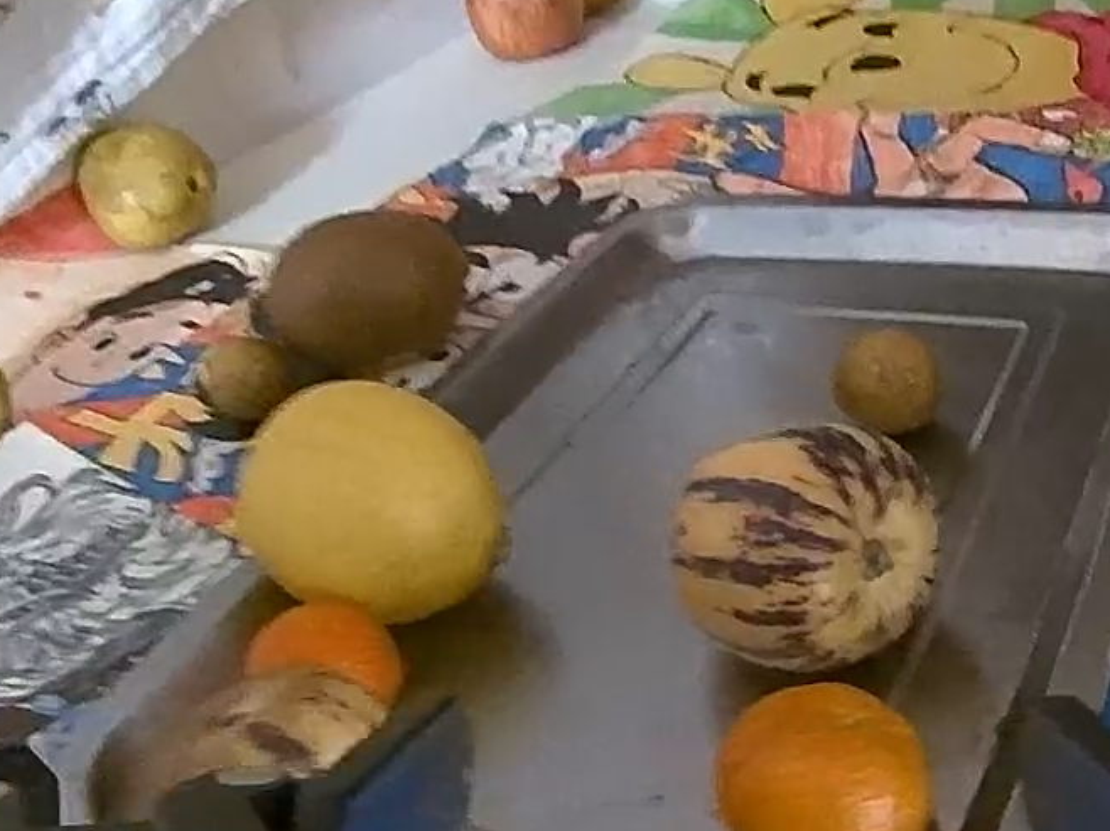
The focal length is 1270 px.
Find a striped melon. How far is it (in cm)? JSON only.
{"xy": [805, 546], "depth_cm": 23.1}
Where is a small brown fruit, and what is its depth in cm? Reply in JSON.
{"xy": [886, 378], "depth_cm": 30.7}
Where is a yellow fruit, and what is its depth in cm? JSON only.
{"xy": [371, 499], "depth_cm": 26.3}
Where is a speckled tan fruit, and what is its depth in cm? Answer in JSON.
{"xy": [279, 727], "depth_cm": 20.7}
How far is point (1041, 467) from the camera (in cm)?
29.9
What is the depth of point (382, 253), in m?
0.38
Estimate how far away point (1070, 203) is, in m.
0.39
